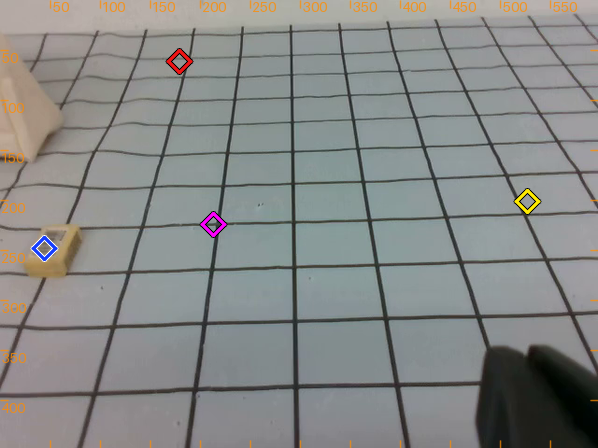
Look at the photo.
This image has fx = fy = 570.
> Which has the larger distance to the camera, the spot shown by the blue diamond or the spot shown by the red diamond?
Of the spot shown by the blue diamond and the spot shown by the red diamond, the camera is farther from the spot shown by the red diamond.
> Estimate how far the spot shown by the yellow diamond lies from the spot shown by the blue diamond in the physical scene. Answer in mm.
The 3D distance between the spot shown by the blue diamond and the spot shown by the yellow diamond comes to 313 mm.
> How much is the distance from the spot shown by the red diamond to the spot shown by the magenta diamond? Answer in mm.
The real-world distance between the spot shown by the red diamond and the spot shown by the magenta diamond is approximately 231 mm.
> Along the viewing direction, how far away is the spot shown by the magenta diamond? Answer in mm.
From the look of it, the spot shown by the magenta diamond is 371 mm from the camera.
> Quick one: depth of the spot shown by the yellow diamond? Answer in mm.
Looking through the camera, the spot shown by the yellow diamond is about 386 mm away.
